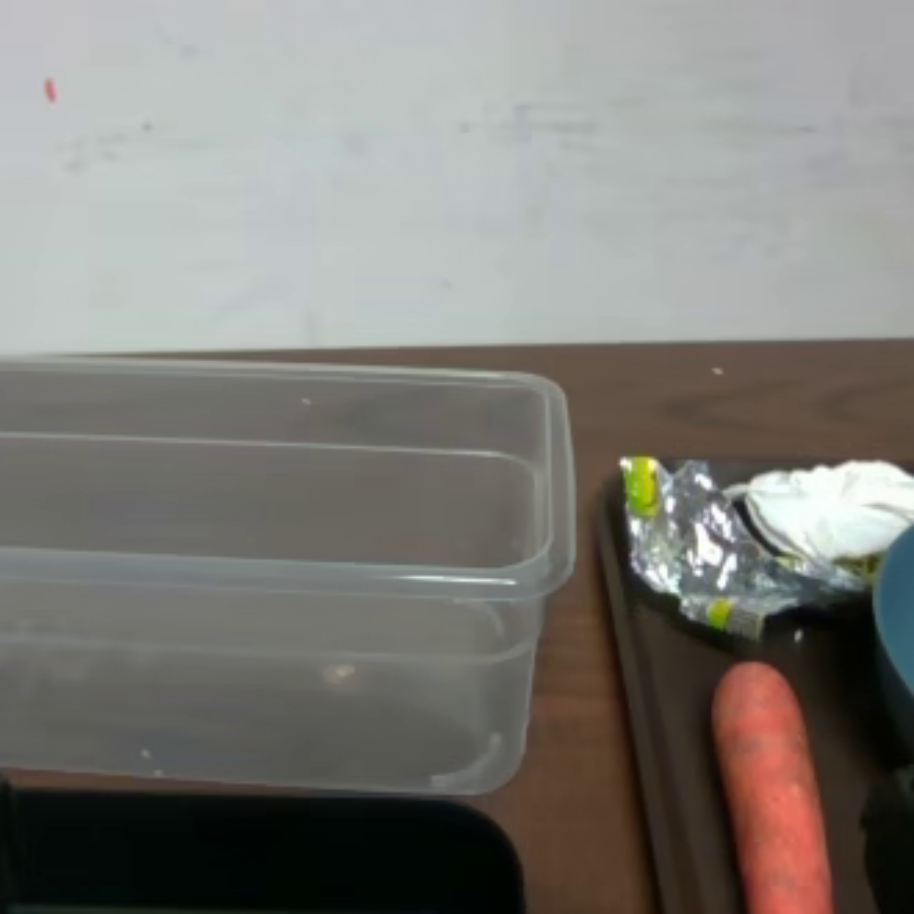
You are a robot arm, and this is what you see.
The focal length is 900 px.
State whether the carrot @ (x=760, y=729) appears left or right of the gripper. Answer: right
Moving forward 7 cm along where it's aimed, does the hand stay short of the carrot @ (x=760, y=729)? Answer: yes
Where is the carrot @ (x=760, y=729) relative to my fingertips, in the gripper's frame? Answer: right by 9.9 cm, then down by 11.9 cm, then forward by 15.3 cm
